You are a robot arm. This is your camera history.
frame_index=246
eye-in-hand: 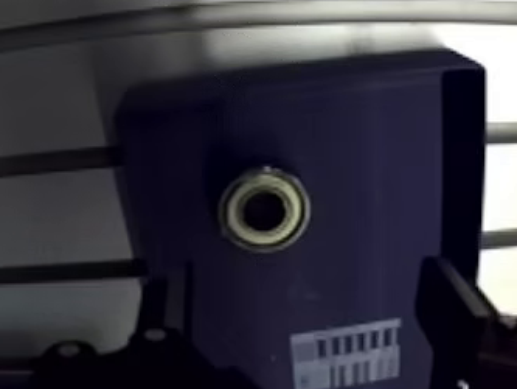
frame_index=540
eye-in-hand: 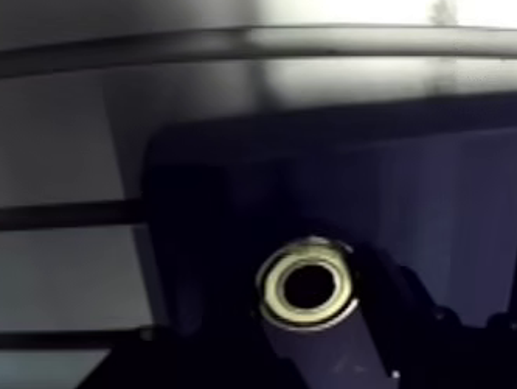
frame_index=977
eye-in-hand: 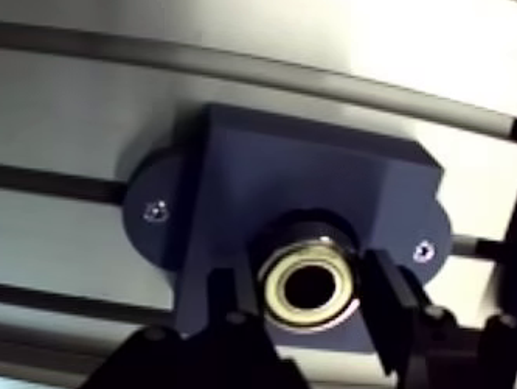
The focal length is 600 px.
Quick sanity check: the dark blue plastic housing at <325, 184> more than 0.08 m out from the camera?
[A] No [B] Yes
[B] Yes

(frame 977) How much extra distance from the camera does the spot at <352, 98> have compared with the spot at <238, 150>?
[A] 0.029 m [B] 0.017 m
[A] 0.029 m

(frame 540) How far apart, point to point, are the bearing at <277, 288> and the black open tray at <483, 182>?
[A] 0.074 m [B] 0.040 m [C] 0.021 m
[A] 0.074 m

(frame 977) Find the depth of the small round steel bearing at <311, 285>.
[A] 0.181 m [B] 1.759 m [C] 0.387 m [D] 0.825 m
[A] 0.181 m

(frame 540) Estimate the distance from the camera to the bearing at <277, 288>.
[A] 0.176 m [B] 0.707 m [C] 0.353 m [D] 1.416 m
[A] 0.176 m

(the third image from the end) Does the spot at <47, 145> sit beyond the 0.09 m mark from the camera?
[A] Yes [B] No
[A] Yes

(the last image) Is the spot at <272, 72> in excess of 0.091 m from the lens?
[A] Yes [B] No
[A] Yes

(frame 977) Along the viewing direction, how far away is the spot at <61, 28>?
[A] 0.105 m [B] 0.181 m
[B] 0.181 m

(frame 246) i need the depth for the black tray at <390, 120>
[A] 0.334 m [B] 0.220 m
[B] 0.220 m

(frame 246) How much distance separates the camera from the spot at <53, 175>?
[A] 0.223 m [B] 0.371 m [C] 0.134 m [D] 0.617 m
[A] 0.223 m

